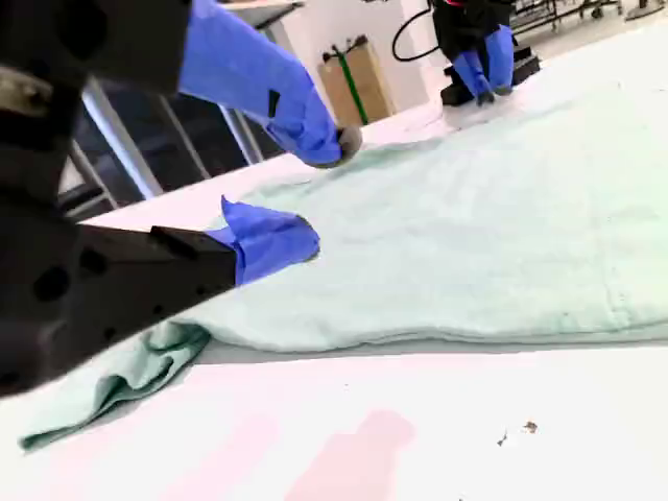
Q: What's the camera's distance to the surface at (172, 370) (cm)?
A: 16.2 cm.
